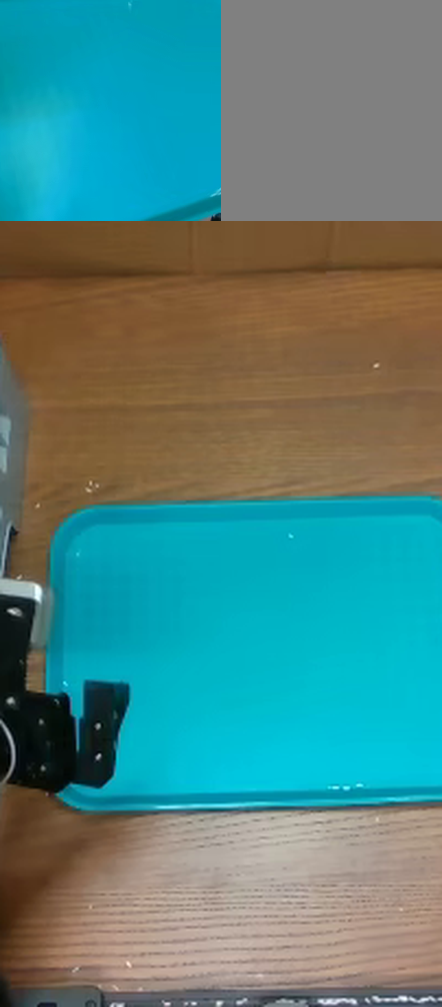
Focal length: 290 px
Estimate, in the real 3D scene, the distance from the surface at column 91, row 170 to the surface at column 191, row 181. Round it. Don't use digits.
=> twelve centimetres
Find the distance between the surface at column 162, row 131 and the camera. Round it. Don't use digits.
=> thirty-five centimetres
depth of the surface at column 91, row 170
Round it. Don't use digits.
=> thirty centimetres
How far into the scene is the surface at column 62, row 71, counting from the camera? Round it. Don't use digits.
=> thirty-two centimetres
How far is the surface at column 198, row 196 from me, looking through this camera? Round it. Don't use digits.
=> thirty-four centimetres
